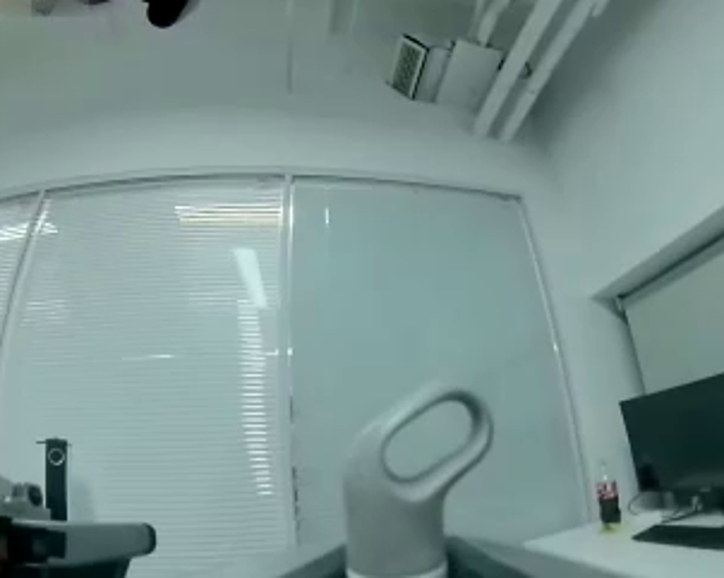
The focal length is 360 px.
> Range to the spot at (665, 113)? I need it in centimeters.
115 centimetres
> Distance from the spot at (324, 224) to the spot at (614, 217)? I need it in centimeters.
130 centimetres
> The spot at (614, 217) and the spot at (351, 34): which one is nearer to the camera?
the spot at (614, 217)
